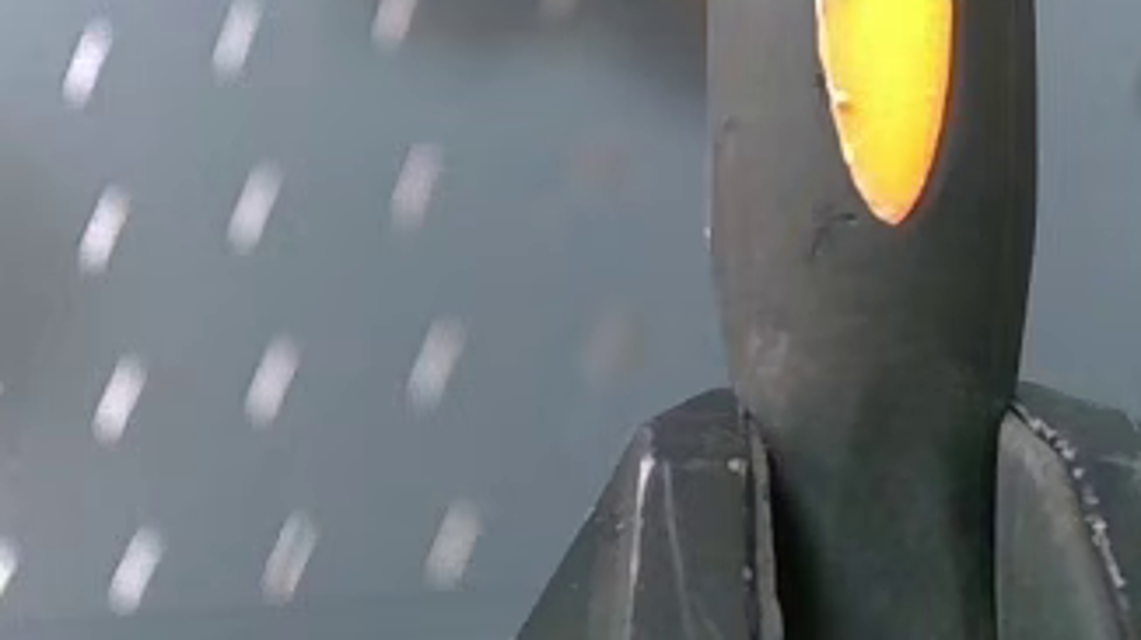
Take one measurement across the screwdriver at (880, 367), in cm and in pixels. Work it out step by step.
Physical size ≈ 1.9 cm
Opposite edges: (729, 367), (1016, 367)
Size in pixels = 1016 − 729 = 287 px
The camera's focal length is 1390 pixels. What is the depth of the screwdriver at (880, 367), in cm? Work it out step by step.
Distance = focal length × physical size / size in pixels = 1390 × 1.9 / 287 = 9.2 cm
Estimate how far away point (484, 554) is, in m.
0.18
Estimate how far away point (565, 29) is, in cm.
18.0
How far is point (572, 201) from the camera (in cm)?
18.1
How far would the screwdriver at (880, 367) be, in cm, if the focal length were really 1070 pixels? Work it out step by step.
Distance = focal length × physical size / size in pixels = 1070 × 1.9 / 287 = 7.1 cm
